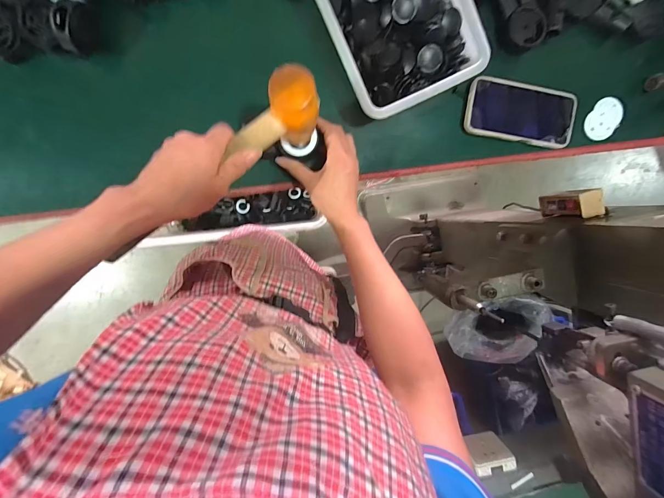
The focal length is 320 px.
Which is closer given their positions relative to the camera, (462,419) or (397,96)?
(397,96)

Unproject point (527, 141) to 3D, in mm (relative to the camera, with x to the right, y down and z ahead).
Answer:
(289, -159, 475)

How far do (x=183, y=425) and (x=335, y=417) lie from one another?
8.9cm

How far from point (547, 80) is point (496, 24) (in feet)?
0.365

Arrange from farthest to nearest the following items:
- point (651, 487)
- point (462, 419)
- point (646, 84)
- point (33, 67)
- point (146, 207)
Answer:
point (462, 419), point (646, 84), point (33, 67), point (146, 207), point (651, 487)

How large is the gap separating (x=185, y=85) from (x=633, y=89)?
2.218ft

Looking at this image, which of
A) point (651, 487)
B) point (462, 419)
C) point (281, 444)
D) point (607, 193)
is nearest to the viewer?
point (281, 444)

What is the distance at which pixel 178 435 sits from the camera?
0.160 m

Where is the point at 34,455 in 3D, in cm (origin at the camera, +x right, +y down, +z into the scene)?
(-12.8, 8.9, 13.8)

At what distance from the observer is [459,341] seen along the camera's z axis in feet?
1.917

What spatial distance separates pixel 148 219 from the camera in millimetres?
286

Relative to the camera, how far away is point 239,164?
1.090ft

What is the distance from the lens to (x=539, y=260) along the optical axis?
60.7 centimetres

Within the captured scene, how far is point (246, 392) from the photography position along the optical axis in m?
0.197

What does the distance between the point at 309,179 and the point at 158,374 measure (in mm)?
298

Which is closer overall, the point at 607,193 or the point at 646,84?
the point at 646,84

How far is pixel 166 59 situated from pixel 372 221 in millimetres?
914

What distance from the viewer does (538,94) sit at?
18.86 inches

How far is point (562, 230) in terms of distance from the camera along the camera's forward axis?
0.562m

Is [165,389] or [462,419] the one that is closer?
[165,389]

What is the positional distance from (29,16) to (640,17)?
0.804 metres

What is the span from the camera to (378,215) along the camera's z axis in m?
1.258

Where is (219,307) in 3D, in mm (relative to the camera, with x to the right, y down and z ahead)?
(-100, 52, 285)
